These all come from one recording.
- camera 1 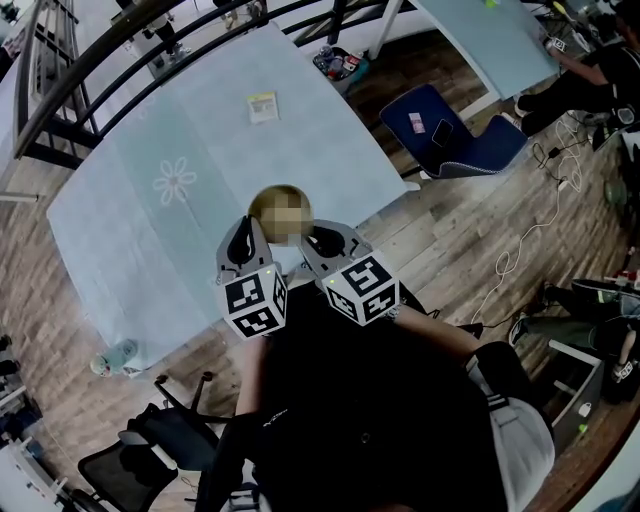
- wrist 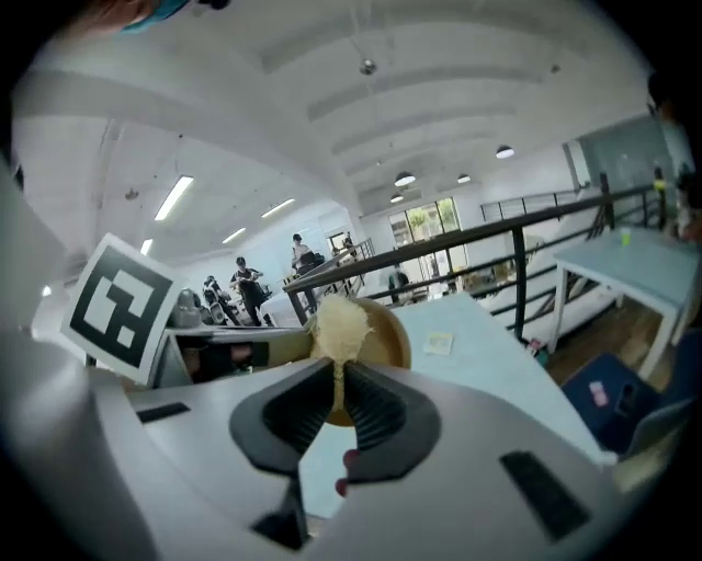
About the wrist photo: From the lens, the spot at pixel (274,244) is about 17.5 feet away.
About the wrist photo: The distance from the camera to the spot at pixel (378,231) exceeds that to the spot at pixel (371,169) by 5.6 feet.
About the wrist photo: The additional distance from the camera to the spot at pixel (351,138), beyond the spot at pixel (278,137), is 6.1 feet.
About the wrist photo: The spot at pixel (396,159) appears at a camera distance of 14.5 feet.
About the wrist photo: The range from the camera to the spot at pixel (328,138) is 9.6 feet.
